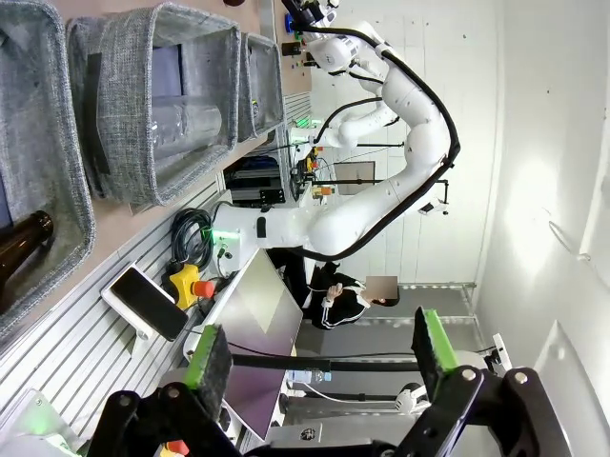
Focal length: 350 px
For this image, determine the depth of the point at (196, 154).
0.50 metres

how about the point at (439, 242), is it farther than 3 metres from the camera
Yes or no?
Yes

When you look at this photo, can you tell me which of the two, the point at (407, 228) or the point at (93, 293), is positioned farther away from the camera that took it?
The point at (407, 228)

